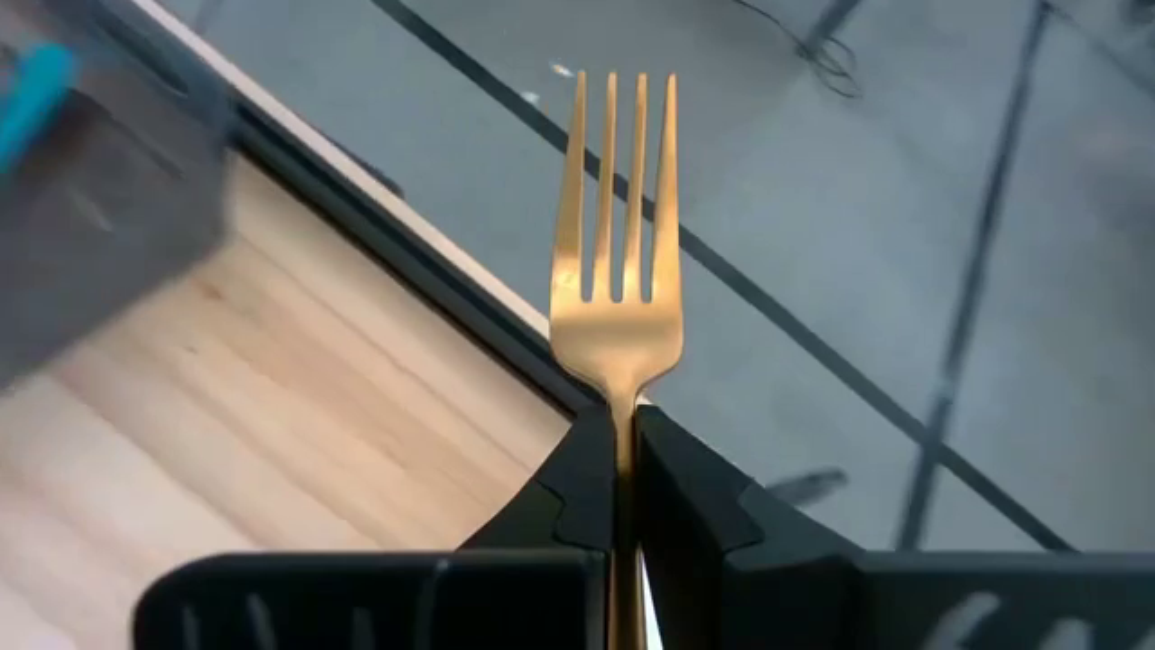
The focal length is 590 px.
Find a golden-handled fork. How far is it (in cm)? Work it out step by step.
Position in the image: (616, 340)
Endpoints: (560, 361), (675, 361)
Apparent size = 675 - 560 = 115 px
Actual size ≈ 2.2 cm
Distance = focal length · actual size / apparent size = 590 · 2.2 / 115 = 11.3 cm
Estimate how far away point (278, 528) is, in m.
0.240
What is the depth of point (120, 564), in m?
0.217
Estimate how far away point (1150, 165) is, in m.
2.938
